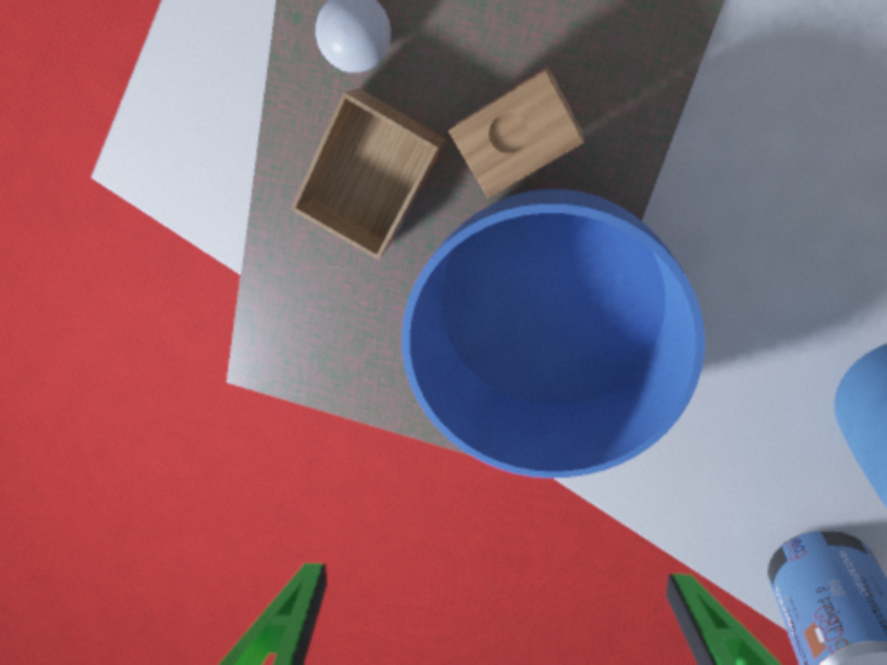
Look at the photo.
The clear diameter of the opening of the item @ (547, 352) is 16.0 centimeters.
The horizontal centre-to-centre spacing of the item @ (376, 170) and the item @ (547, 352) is 14.5 centimeters.
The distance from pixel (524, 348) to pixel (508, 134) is 15.2 centimeters.
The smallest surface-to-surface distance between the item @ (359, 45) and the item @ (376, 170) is 1.1 centimeters.
